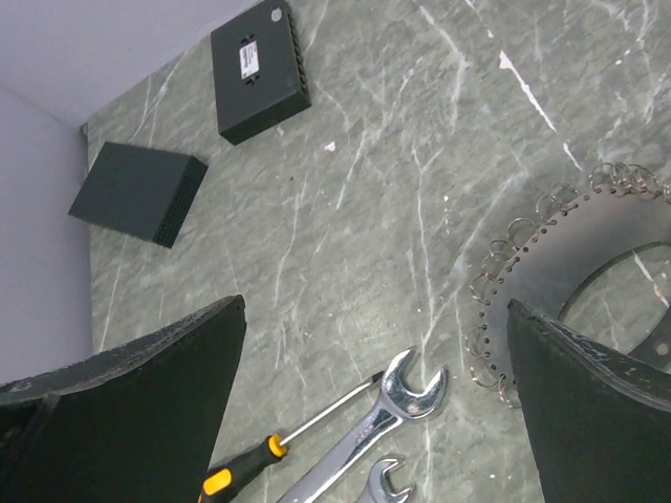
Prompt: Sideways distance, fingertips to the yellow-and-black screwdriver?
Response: 119 mm to the left.

